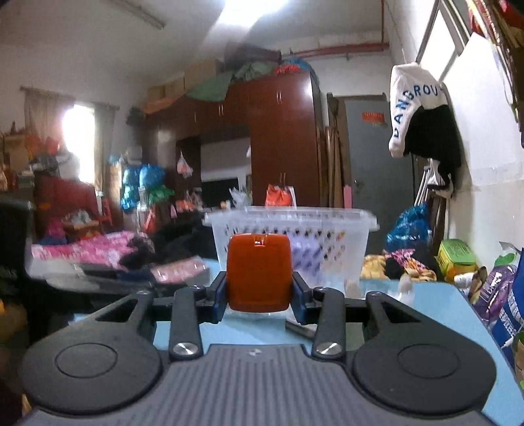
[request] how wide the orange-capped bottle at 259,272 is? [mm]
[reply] 36 mm
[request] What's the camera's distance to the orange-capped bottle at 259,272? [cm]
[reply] 13.0 cm
